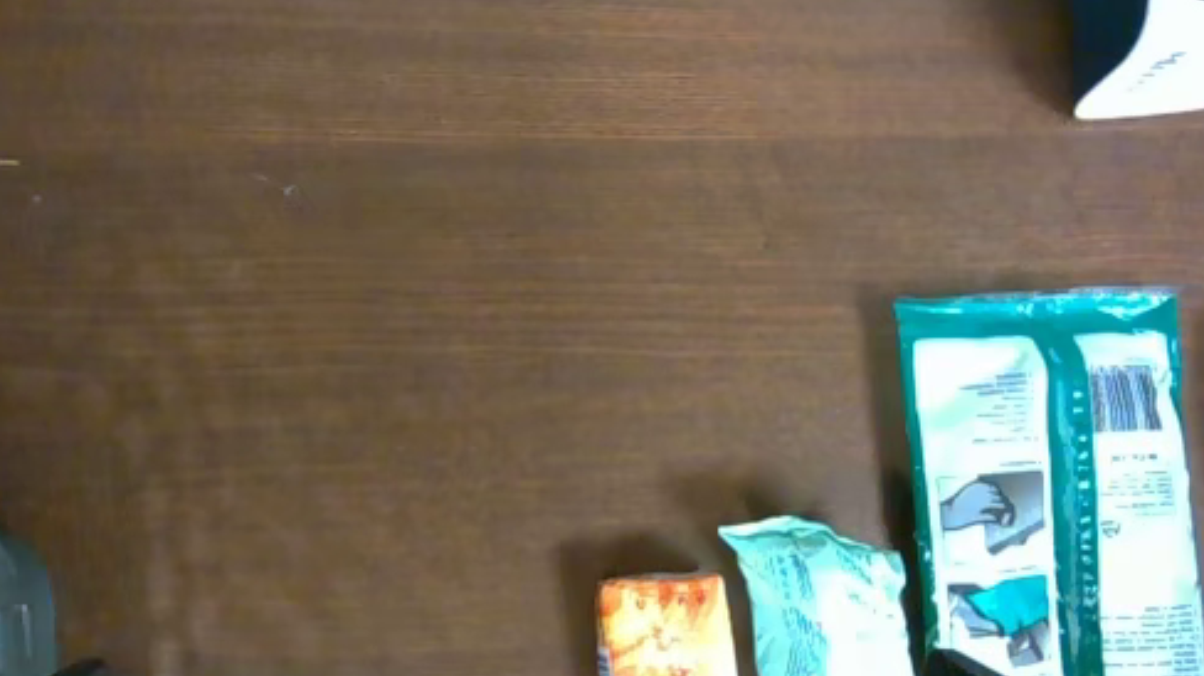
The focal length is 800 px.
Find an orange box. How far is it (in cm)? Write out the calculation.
Pixel: (664, 640)
Endpoints: (599, 673), (735, 662)
Size in pixels = √((735 - 599)² + (673 - 662)²) = 136 px
Real size ≈ 5.7 cm
Depth = focal length × real size / size in pixels = 800 × 5.7 / 136 = 33.5 cm
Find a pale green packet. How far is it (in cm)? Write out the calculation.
Pixel: (825, 581)
Endpoints: (756, 663), (907, 641)
Size in pixels = √((907 - 756)² + (663 - 641)²) = 153 px
Real size ≈ 6.1 cm
Depth = focal length × real size / size in pixels = 800 × 6.1 / 153 = 31.9 cm
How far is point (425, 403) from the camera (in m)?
0.363
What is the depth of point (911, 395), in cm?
36.0
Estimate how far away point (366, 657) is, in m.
0.354
